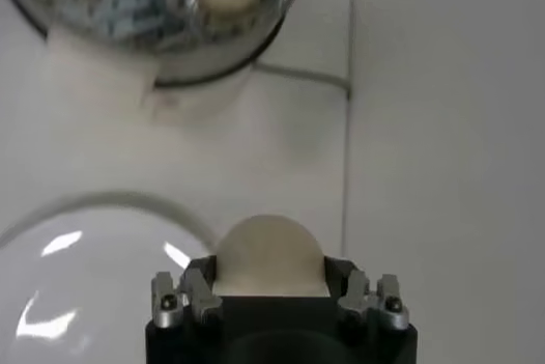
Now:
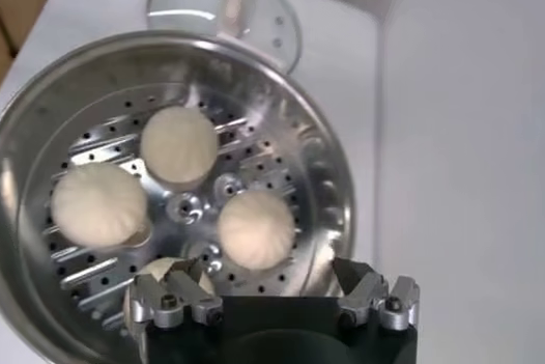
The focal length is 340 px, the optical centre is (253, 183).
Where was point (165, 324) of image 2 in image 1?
on the gripper
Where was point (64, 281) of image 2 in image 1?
out of view
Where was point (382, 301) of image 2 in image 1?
on the gripper
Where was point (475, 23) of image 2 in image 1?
out of view
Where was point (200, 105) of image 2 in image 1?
out of view
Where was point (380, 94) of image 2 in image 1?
out of view
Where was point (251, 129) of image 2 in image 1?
out of view
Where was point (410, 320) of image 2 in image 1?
on the gripper
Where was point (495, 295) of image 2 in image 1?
out of view
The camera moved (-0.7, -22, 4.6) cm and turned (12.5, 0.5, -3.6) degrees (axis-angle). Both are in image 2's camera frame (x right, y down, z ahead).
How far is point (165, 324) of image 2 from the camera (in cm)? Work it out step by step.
In image 1: it moves with the camera, so can't triangulate
Depth ≈ 13.9 cm
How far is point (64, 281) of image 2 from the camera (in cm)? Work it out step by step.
In image 1: out of view, so can't triangulate
Depth ≈ 28.9 cm
